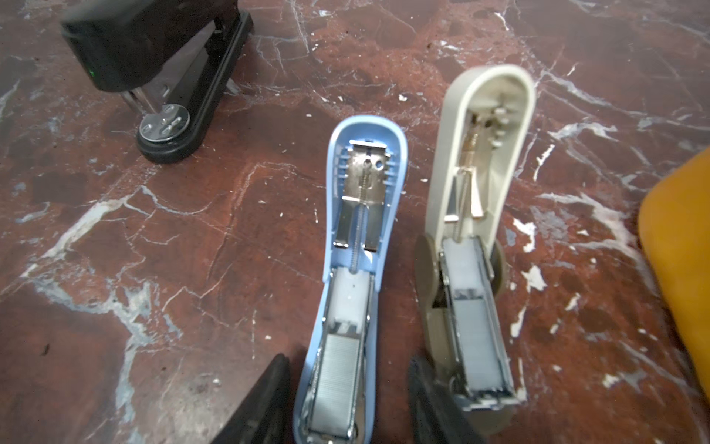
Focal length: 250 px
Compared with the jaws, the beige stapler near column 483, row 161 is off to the right.
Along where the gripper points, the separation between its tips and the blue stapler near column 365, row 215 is 27 mm.
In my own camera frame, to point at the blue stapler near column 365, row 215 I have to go up.
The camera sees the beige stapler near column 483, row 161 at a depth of 88 mm.
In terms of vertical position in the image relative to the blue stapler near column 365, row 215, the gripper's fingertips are further down.
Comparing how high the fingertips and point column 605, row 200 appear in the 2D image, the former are lower.
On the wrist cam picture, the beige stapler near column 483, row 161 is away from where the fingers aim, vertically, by 66 mm up.
